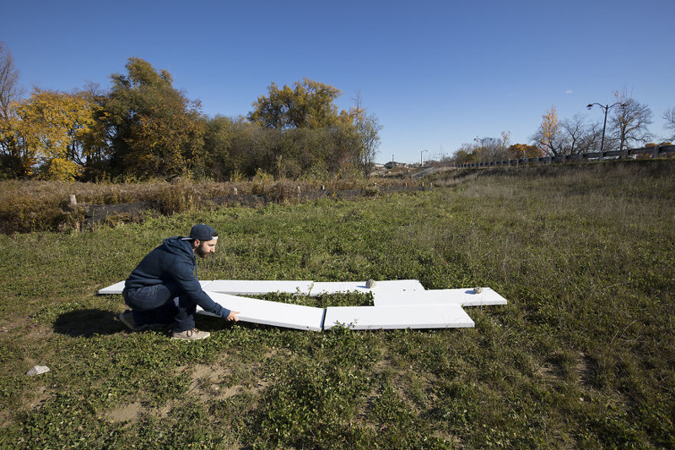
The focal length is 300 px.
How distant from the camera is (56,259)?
5898mm

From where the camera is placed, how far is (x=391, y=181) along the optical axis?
1950 centimetres

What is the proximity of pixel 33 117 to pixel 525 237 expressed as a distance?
2389cm

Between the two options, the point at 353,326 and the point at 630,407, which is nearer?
the point at 630,407

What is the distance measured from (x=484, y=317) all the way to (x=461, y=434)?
1.79m

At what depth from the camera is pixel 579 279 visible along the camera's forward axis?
440 centimetres

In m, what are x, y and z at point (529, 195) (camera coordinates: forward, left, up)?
(13.12, -8.34, 1.28)

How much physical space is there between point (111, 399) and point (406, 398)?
2397mm

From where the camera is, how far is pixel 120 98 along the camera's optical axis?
1902cm

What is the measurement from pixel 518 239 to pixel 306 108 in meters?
31.4

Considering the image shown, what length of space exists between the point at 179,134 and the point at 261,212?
466 inches

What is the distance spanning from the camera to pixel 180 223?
29.2 ft

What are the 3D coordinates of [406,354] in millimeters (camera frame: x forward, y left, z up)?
(3027, -689, -1294)

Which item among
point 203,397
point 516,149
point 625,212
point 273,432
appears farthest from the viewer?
point 516,149

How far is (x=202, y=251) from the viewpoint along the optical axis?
3.23 meters

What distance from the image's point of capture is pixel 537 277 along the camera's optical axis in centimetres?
455

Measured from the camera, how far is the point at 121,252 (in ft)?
21.0

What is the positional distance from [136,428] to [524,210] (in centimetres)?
1082

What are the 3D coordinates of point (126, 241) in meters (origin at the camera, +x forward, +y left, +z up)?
(7.16, 4.99, -0.40)

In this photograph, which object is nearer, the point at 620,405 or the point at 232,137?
the point at 620,405

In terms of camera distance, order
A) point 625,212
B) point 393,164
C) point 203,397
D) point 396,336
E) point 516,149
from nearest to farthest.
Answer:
1. point 203,397
2. point 396,336
3. point 625,212
4. point 516,149
5. point 393,164

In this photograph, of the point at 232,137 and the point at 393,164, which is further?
the point at 393,164

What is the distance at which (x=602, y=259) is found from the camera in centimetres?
505
